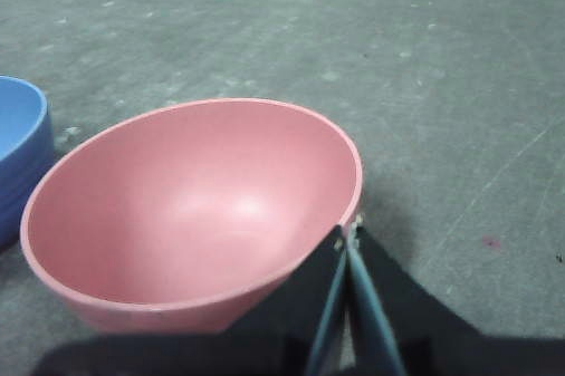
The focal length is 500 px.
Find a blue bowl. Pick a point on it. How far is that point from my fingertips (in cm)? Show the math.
Where the fingertips would meet: pixel (347, 237), depth: about 13.4 cm
Blue bowl: pixel (8, 108), depth: about 32.6 cm
Forward = object depth - fingertip depth = 32.6 - 13.4 = 19.2 cm
Right of the fingertips: about -21.9 cm
Down from the fingertips: about -4.6 cm
Total distance = sqrt(forward^2 + right^2 + down^2) = sqrt(19.2^2 + (-21.9)^2 + (-4.6)^2) = 29.5 cm
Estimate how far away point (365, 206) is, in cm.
32.1
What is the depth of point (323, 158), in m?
0.267
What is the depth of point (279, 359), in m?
0.055
